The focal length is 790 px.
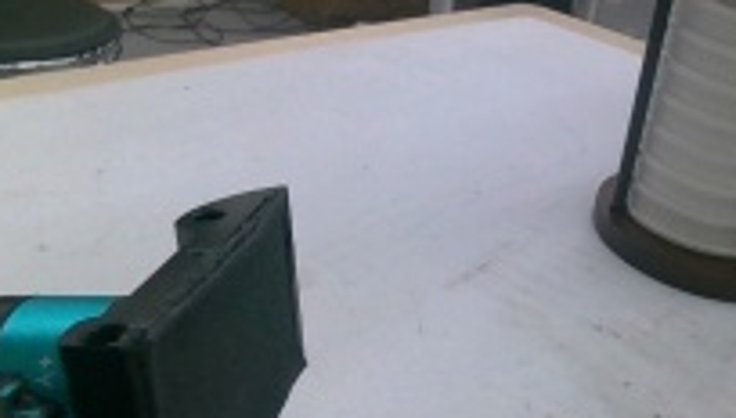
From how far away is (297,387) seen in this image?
251 mm

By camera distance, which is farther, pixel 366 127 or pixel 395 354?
pixel 366 127

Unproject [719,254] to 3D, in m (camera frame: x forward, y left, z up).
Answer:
(0.313, -0.149, -0.019)

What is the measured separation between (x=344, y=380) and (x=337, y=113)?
0.22 metres

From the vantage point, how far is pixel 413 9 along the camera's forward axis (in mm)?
2769

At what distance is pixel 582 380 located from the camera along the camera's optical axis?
258 mm

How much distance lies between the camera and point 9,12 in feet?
3.95

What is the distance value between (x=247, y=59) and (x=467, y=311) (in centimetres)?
27.3

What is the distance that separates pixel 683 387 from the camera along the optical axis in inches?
10.12

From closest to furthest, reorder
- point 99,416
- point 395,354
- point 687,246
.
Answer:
point 99,416 < point 395,354 < point 687,246

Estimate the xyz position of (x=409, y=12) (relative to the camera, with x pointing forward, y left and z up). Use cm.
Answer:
(277.4, -15.4, 68.7)

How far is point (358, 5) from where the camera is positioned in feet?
8.74

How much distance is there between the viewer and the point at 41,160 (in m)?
0.37

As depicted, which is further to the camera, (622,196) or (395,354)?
(622,196)

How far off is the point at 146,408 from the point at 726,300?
0.29 m

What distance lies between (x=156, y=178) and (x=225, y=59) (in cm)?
15.7

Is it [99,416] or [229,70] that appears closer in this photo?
[99,416]

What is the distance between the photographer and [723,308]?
302 mm

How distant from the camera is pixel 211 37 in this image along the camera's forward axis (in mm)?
2439

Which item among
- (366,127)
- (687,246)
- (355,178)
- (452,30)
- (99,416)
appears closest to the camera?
(99,416)

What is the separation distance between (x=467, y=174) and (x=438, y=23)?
0.27 m

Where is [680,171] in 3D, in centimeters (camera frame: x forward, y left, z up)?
(31.1, -13.0, 1.6)

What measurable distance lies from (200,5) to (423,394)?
262.4cm
